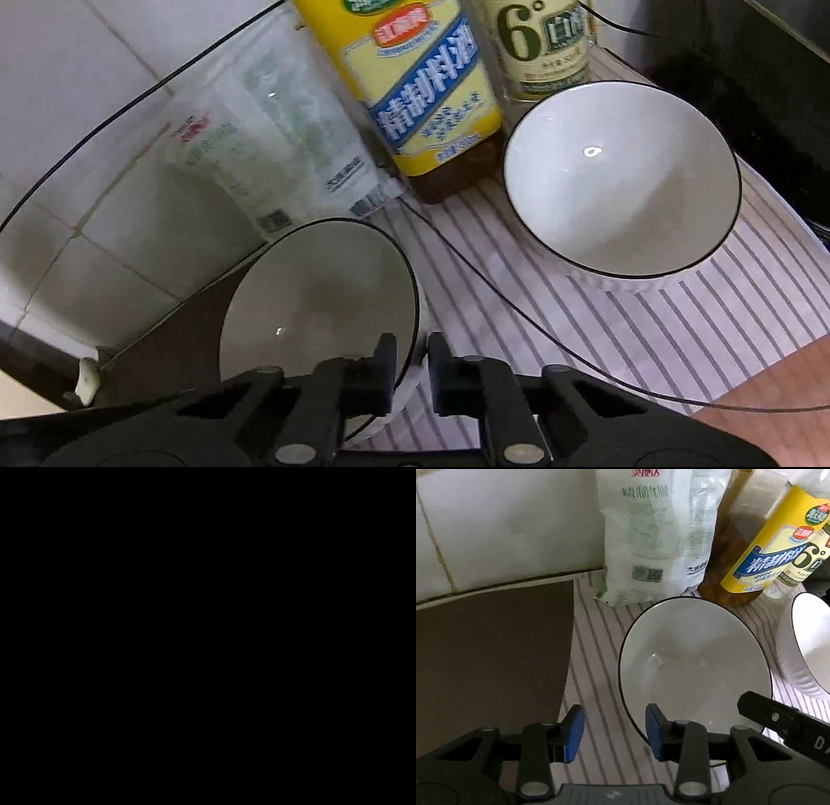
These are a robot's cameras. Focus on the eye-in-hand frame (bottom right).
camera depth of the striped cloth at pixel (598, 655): 196mm
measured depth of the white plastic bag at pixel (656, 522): 162mm
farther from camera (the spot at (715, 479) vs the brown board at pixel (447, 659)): The brown board at pixel (447, 659)
